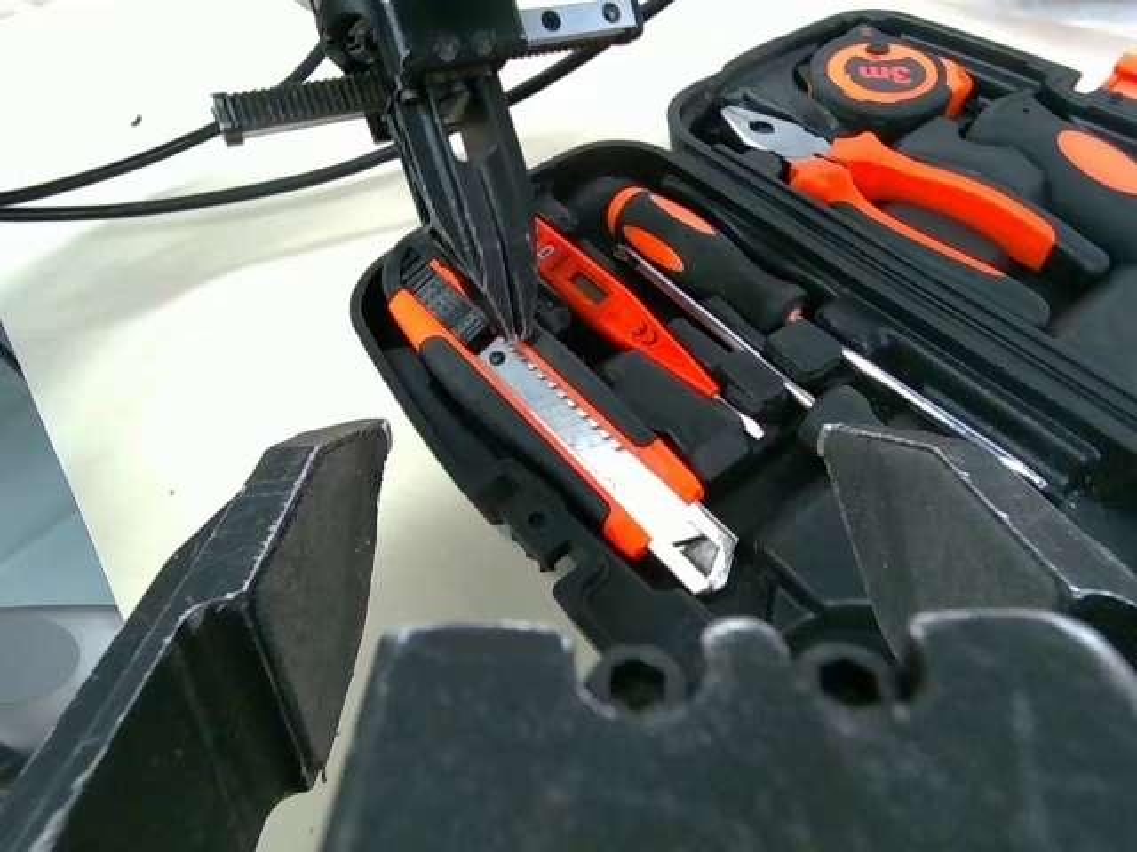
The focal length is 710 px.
Work out how far the black tool case is from the camera's viewpoint. No need to be exact. Reply in plain English.
Answer: Its depth is about 193 mm.
What width must the gripper clear to close on the orange-black-handled screwdriver near (700, 258)? No need to be exact. Reply in plain English.
Answer: 22 mm
the depth at the tape measure? No need to be exact. Reply in plain English.
Answer: 282 mm, roughly.
